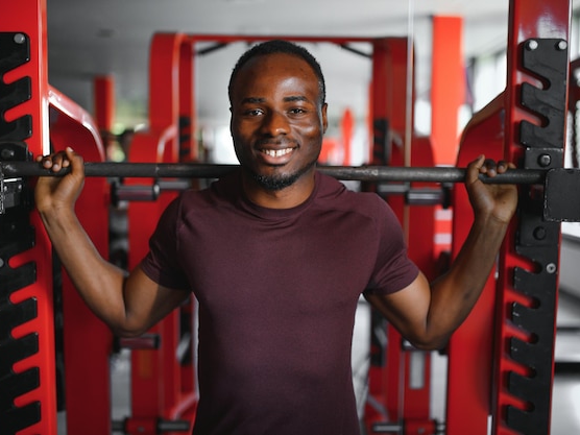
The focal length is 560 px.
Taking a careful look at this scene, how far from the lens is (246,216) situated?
4.09 ft

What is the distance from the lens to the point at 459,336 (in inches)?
64.8

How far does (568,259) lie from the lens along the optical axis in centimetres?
610

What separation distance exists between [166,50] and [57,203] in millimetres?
1583

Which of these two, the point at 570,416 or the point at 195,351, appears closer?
the point at 570,416

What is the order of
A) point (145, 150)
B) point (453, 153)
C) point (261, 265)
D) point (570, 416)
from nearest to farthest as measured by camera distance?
point (261, 265)
point (145, 150)
point (570, 416)
point (453, 153)

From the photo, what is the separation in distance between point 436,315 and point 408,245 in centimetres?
88

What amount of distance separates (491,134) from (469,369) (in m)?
0.70

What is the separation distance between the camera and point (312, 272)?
3.97 ft

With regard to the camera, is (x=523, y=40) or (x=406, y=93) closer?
(x=523, y=40)

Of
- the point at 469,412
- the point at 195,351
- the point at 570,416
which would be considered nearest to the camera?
the point at 469,412

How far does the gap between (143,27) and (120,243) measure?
3.16 meters

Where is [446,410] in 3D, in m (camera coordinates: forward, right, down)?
(1.65, 0.47, 0.58)

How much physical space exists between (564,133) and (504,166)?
179mm

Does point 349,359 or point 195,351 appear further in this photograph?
point 195,351

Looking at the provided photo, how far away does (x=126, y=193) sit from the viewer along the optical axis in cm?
190

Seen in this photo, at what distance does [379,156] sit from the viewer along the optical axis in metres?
3.04

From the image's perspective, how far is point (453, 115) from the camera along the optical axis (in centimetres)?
677

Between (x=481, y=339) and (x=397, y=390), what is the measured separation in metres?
1.05

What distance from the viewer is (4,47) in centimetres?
124

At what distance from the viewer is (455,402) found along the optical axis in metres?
1.64

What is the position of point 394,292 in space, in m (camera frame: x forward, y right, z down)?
(1.32, 0.25, 0.18)

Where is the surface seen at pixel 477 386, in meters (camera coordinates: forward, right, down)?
(1.65, 0.56, 0.50)
